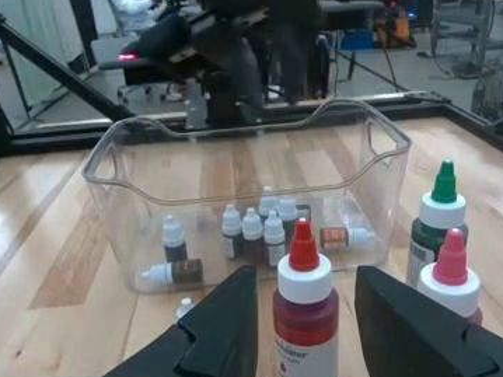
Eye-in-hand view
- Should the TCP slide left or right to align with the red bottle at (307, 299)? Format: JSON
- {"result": "right"}
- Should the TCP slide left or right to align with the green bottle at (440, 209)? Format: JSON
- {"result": "right"}
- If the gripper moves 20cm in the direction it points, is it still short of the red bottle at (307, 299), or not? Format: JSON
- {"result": false}
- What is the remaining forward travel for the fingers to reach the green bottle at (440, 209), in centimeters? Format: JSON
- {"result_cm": 16.1}
